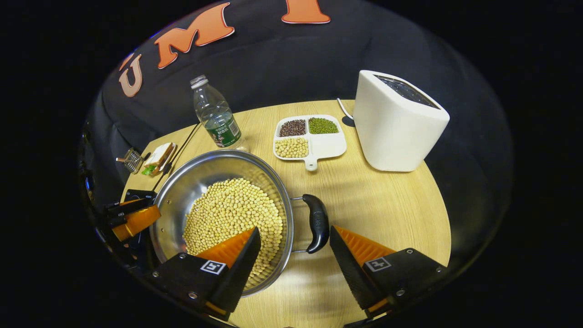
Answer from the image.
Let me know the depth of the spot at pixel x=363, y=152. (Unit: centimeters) Its depth is about 28 cm.
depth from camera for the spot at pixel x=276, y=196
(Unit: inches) About 9 in.
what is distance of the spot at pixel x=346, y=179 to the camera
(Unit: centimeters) About 24 cm from the camera.
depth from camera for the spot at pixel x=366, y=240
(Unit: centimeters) Depth: 10 cm.
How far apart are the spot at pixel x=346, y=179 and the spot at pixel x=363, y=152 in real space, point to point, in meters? Around 0.09 m, point to point.
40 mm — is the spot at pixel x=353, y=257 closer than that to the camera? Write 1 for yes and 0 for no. 0
